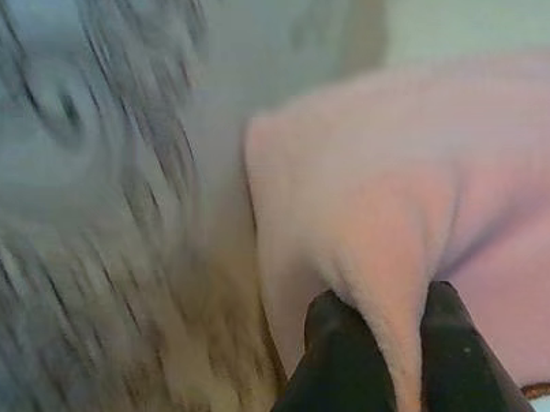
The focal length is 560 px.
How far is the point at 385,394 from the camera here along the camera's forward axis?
0.207 ft

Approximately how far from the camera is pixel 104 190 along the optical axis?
168 mm

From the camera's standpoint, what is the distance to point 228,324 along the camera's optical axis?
8.39 inches

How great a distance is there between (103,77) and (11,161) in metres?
0.053

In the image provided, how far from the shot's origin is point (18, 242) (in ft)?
0.437

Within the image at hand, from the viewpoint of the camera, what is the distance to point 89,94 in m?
0.174

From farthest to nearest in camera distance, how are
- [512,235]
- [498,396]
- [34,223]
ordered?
[34,223]
[512,235]
[498,396]

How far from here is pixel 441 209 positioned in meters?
0.098

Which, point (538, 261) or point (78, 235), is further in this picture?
point (78, 235)

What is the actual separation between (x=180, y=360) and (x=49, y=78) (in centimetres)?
9.2

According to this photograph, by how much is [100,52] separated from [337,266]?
134mm

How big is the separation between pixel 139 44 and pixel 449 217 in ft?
0.482

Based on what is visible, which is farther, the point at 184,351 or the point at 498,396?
the point at 184,351

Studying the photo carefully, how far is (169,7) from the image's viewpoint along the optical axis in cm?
23.4

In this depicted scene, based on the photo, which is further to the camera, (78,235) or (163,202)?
(163,202)

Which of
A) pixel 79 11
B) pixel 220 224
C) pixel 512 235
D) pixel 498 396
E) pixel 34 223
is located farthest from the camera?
pixel 220 224

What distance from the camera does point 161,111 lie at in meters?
0.210

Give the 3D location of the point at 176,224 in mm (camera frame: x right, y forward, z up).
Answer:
(-34, 199, -7)

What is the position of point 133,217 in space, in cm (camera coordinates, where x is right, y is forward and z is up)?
(-4.3, 17.8, -0.4)

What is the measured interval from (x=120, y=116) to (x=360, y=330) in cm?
13.7

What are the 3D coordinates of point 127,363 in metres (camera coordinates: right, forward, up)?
(-0.041, 0.156, -0.044)

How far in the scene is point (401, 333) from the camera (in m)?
0.068

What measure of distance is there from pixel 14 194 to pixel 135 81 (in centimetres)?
7.5
